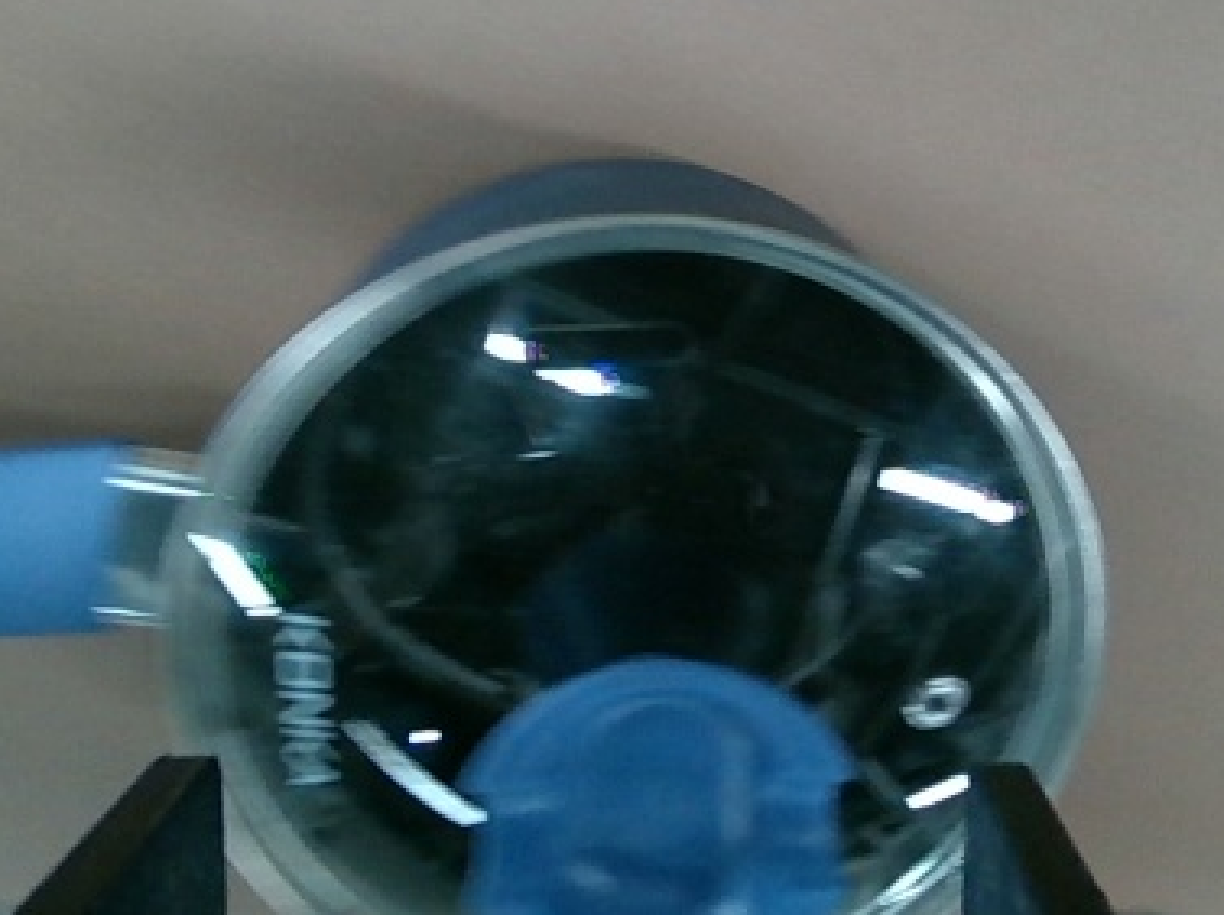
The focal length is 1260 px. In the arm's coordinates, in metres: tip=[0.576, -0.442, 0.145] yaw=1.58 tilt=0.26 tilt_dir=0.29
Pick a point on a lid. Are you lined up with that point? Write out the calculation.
Lid: pixel (608, 514)
Spot straight below the gripper: (591, 524)
Offset right in the image ≈ 0.003 m
Offset up in the image ≈ 0.001 m
Image right, in the arm's axes = (cos(yaw), sin(yaw)) = (cos(1.58), sin(1.58)) = (-0.009, 1.000)
Image up, in the arm's axes = (-sin(yaw), cos(yaw)) = (-1.000, -0.009)
Move = offset right · image right + offset up · image up = 0.003 · (-0.009, 1.000) + 0.001 · (-1.000, -0.009) = (-0.001, 0.003) m
Target = tip + move = (0.576, -0.442) + (-0.001, 0.003) = (0.575, -0.439) m
Length of the move = √((-0.001)² + 0.003²) = 0.003 m
Lined up (within 0.02 m)? 0.003 < 0.02, so yes
